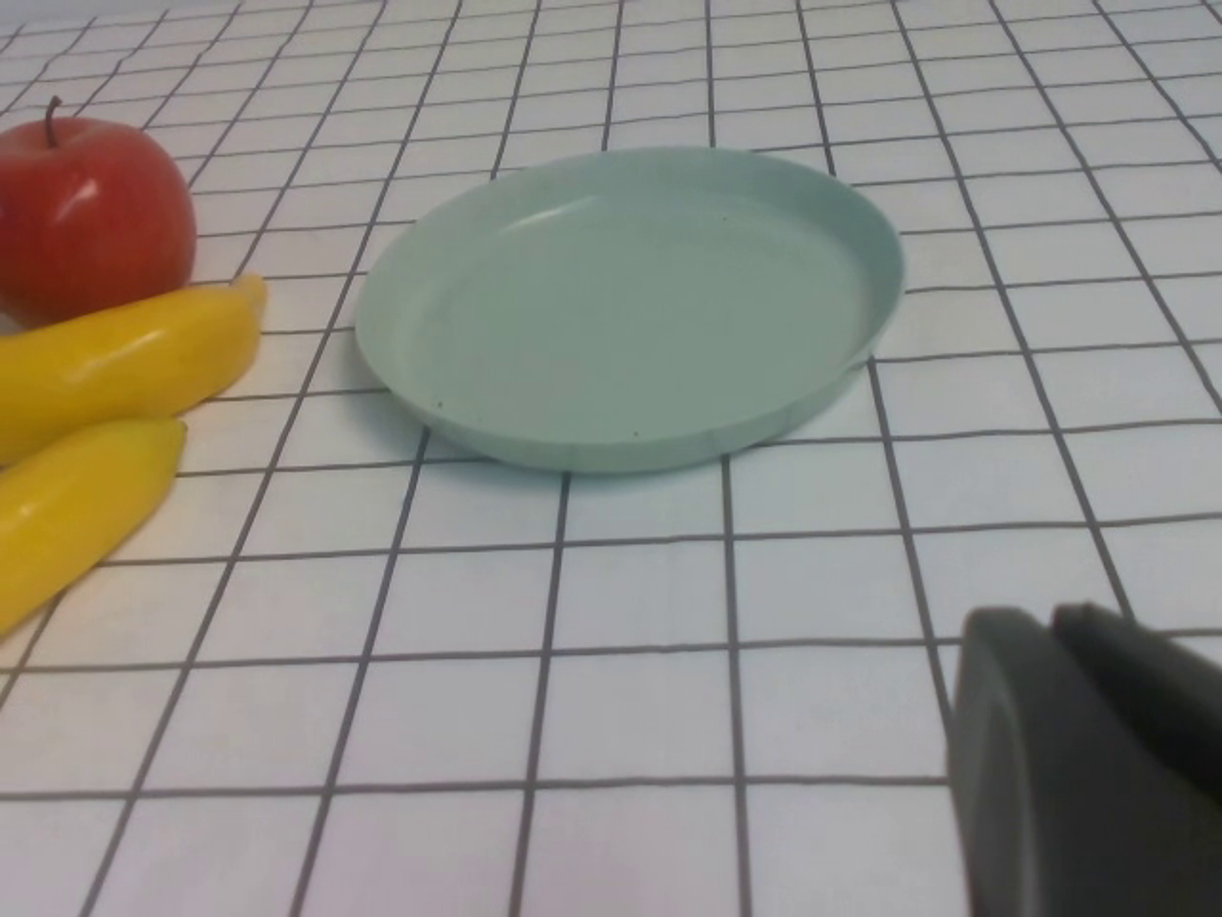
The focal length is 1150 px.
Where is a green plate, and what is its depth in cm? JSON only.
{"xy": [634, 310], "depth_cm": 42.4}
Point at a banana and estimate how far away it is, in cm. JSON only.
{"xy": [146, 358], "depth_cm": 38.4}
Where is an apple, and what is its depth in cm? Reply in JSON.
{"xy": [96, 201], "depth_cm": 41.6}
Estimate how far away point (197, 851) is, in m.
0.272
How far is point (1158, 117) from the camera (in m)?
0.516
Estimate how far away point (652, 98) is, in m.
0.597
